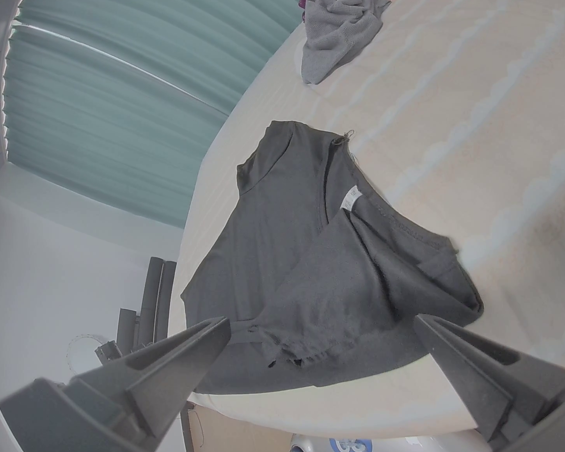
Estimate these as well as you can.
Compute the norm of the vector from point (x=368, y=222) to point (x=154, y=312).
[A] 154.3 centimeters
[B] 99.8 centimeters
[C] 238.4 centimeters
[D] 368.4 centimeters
[C] 238.4 centimeters
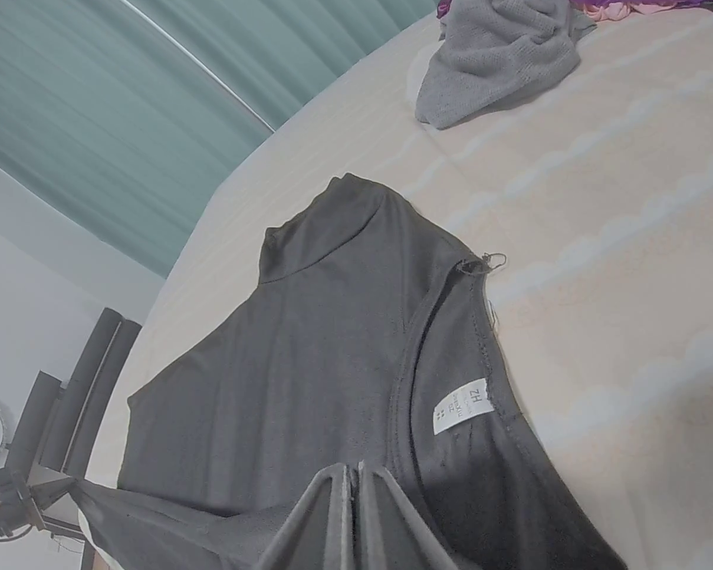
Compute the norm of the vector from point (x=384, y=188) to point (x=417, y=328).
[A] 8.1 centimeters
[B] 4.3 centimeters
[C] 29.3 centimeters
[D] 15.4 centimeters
[D] 15.4 centimeters
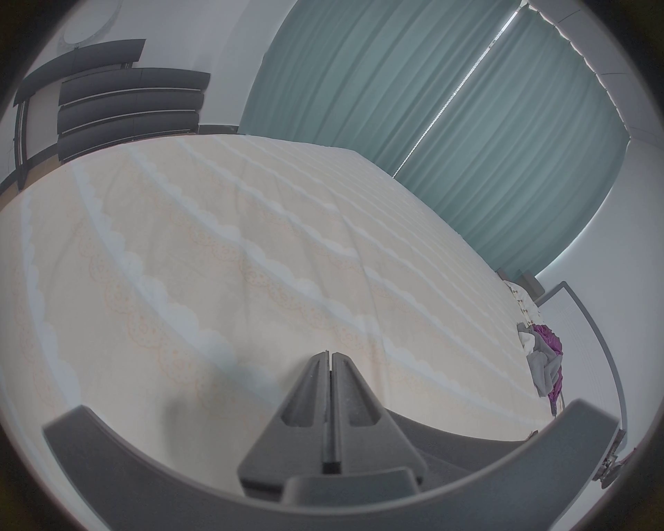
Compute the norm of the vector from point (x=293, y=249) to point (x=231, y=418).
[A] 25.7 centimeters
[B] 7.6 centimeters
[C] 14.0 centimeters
[C] 14.0 centimeters
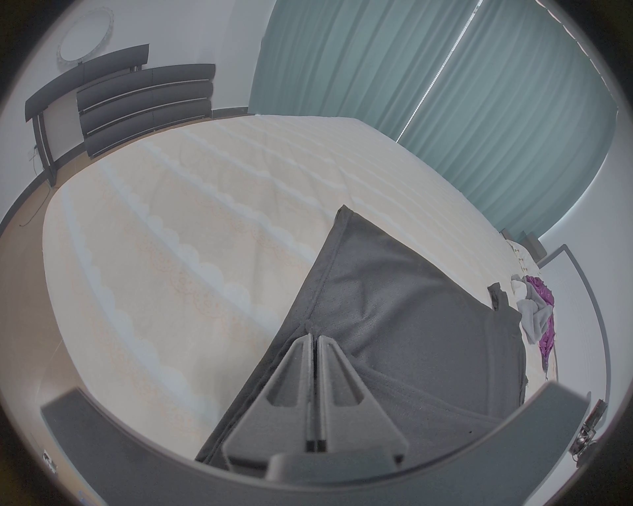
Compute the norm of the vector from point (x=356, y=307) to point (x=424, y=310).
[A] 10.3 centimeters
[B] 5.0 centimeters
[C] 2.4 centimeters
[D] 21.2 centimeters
[A] 10.3 centimeters
